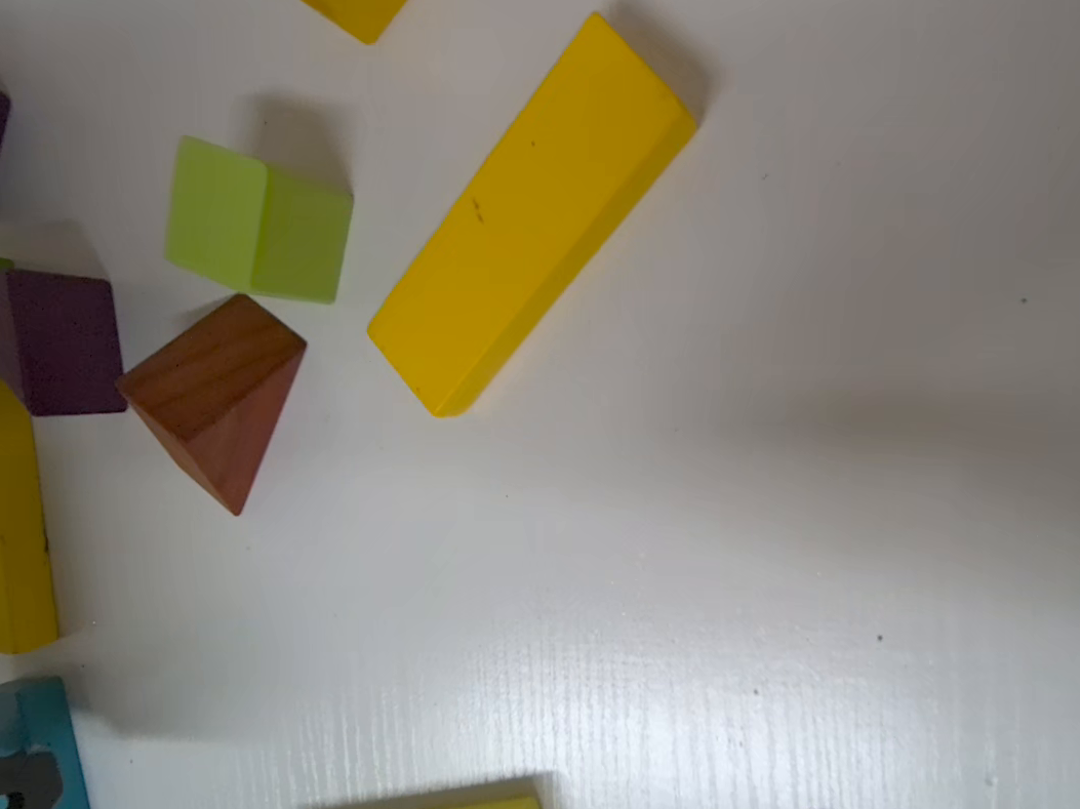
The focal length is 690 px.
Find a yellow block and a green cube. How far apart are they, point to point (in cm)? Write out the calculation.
Yellow block: at (599, 131), depth: about 15.1 cm
Green cube: at (256, 230), depth: about 16.8 cm
Gap across the image: about 8.5 cm
Depth gap = 16.8 - 15.1 = 1.7 cm
Distance = sqrt(gap across the image^2 + depth gap^2) = sqrt(8.5^2 + 1.7^2) = 8.7 cm
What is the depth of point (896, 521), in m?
0.156
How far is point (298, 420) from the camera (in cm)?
20.6
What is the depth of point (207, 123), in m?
0.206
